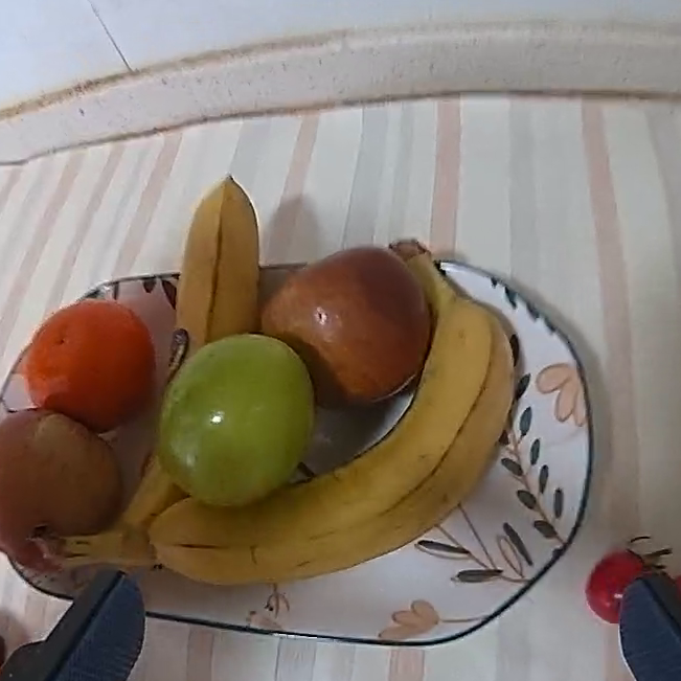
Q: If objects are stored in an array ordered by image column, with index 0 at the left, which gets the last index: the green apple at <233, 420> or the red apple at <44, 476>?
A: The green apple.
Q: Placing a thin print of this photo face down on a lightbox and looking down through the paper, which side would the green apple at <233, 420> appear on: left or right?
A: Right.
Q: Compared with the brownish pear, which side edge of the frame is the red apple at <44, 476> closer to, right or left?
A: Left.
